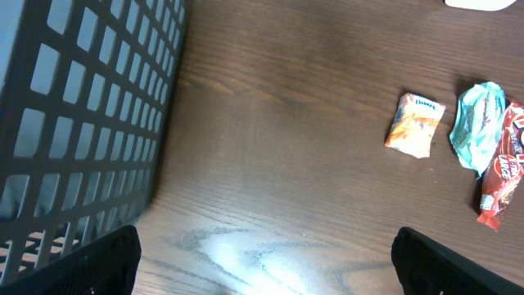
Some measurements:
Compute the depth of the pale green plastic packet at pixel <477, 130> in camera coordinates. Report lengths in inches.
12.9 inches
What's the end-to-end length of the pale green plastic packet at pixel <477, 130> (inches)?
4.5 inches
